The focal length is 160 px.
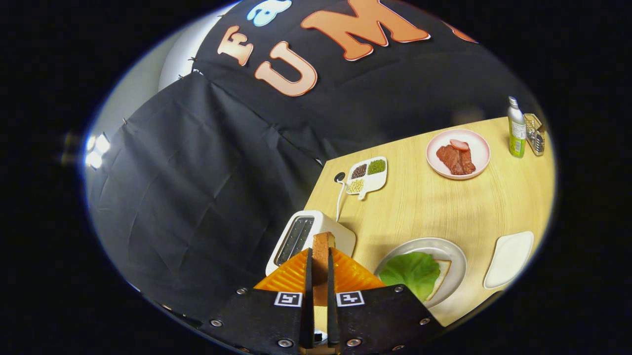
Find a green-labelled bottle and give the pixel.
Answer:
(516, 128)

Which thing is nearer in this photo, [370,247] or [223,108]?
[370,247]

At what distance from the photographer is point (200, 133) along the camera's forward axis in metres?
0.77

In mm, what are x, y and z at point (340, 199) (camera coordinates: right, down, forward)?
(68, 61, 551)

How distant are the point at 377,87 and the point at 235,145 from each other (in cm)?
85.9

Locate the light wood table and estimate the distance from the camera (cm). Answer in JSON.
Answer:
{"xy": [444, 207], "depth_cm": 29.6}

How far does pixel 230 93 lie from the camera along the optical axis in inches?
31.71

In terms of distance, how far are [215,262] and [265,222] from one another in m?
0.45

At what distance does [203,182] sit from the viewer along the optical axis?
30.39 inches

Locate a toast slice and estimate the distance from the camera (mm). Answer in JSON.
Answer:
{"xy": [323, 246], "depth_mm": 147}

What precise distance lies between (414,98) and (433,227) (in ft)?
1.71

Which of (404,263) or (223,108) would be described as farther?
(223,108)

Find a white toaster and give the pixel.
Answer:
(306, 236)

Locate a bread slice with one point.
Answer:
(441, 278)

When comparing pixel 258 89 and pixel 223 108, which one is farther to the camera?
pixel 223 108

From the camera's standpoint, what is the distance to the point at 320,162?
1090mm

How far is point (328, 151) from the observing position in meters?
1.04

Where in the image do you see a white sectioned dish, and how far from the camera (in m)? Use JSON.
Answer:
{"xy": [368, 176], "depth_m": 0.537}

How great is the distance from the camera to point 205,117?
0.78m

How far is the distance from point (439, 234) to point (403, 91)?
0.56 m

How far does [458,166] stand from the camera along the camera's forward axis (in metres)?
0.29

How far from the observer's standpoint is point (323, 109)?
733 millimetres

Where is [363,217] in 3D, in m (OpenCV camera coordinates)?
(0.125, 0.112, 0.450)
